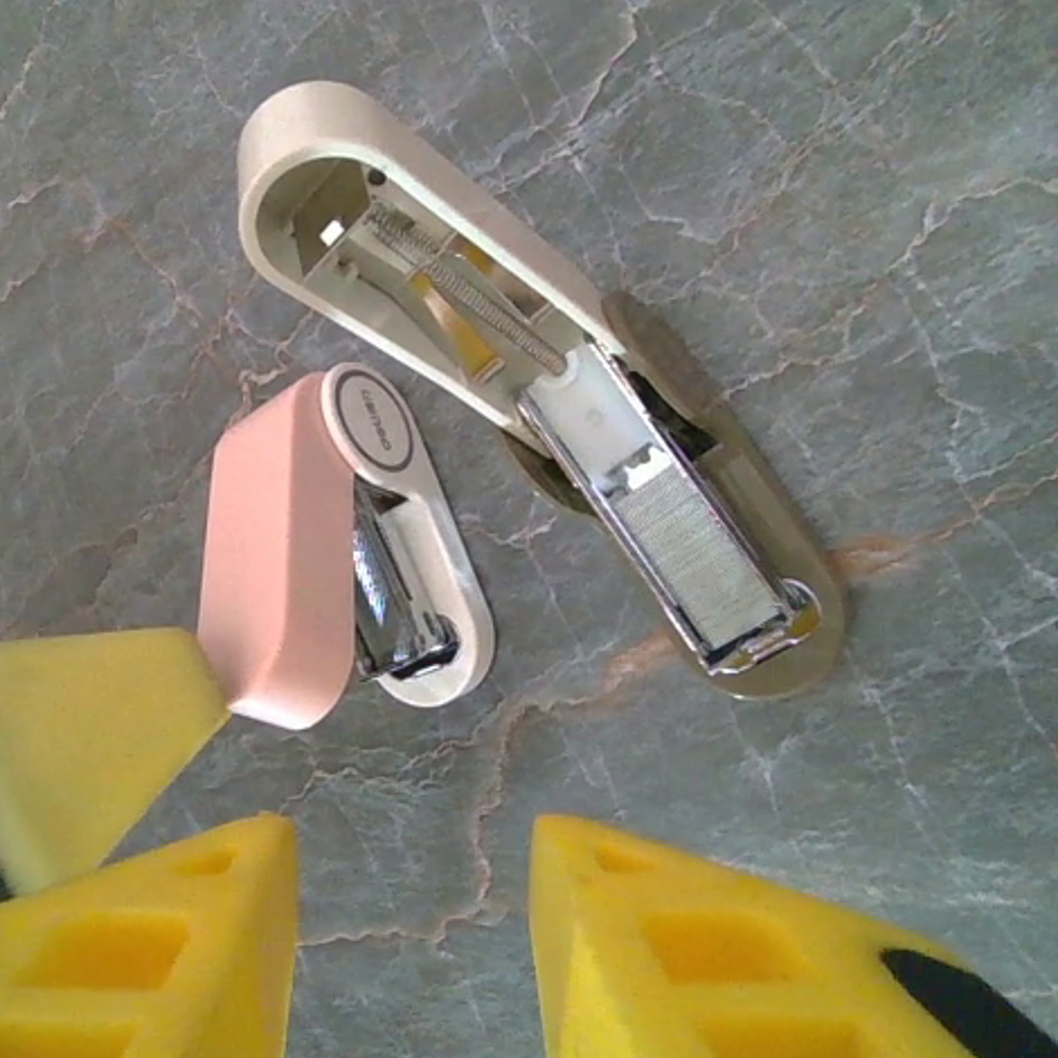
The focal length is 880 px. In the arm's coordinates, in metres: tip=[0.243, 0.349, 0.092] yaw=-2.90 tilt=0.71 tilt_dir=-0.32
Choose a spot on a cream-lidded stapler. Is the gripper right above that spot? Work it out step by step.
Cream-lidded stapler: at (361, 219)
Going straight down, the gripper lands at: (664, 694)
Gap right in the picture ≈ -0.016 m
Gap up in the picture ≈ 0.070 m
Picture right, in the arm's axes = (cos(yaw), sin(yaw)) = (cos(-2.90), sin(-2.90)) = (-0.971, -0.239)
Picture up, in the arm's axes = (-sin(yaw), cos(yaw)) = (0.239, -0.971)
Move = gap right * picture right + gap up * picture up = -0.016 * (-0.971, -0.239) + 0.070 * (0.239, -0.971) = (0.032, -0.064) m
New position = tip + move = (0.243, 0.349) + (0.032, -0.064) = (0.275, 0.285) m
Length of the move = sqrt(0.032^2 + (-0.064)^2) = 0.072 m
Lined up (within 0.02 m)? 0.072 >= 0.02, so no
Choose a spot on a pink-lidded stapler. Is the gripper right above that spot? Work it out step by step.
Pink-lidded stapler: at (336, 557)
Going straight down, the gripper lands at: (664, 694)
Gap right in the picture ≈ -0.042 m
Gap up in the picture ≈ 0.025 m
Picture right, in the arm's axes = (cos(yaw), sin(yaw)) = (cos(-2.90), sin(-2.90)) = (-0.971, -0.239)
Picture up, in the arm's axes = (-sin(yaw), cos(yaw)) = (0.239, -0.971)
Move = gap right * picture right + gap up * picture up = -0.042 * (-0.971, -0.239) + 0.025 * (0.239, -0.971) = (0.047, -0.014) m
New position = tip + move = (0.243, 0.349) + (0.047, -0.014) = (0.290, 0.335) m
Length of the move = sqrt(0.047^2 + (-0.014)^2) = 0.049 m
Lined up (within 0.02 m)? 0.049 >= 0.02, so no
